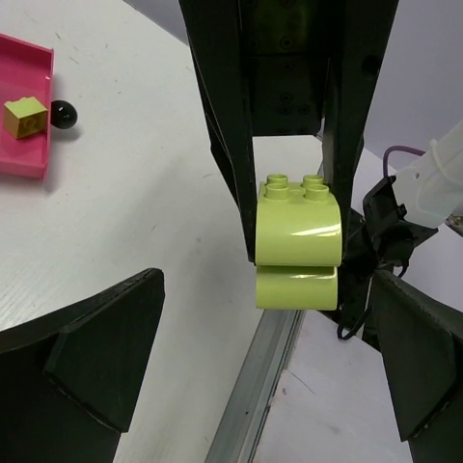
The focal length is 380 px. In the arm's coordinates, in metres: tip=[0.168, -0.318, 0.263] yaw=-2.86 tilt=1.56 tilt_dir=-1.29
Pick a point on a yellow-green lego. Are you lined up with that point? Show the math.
Yellow-green lego: at (298, 212)
Where the gripper would land, going straight down: (265, 277)
Error right in the image ≈ 0.001 m
Error up in the image ≈ 0.016 m
Image right, in the arm's axes = (cos(yaw), sin(yaw)) = (cos(-2.86), sin(-2.86)) = (-0.961, -0.278)
Image up, in the arm's axes = (-sin(yaw), cos(yaw)) = (0.278, -0.961)
Move = error right × image right + error up × image up = 0.001 × (-0.961, -0.278) + 0.016 × (0.278, -0.961) = (0.003, -0.016) m
New position = tip + move = (0.168, -0.318) + (0.003, -0.016) = (0.171, -0.334) m
Length of the move = √(0.003² + (-0.016)²) = 0.016 m
Lined up (within 0.02 m)? 0.016 < 0.02, so yes
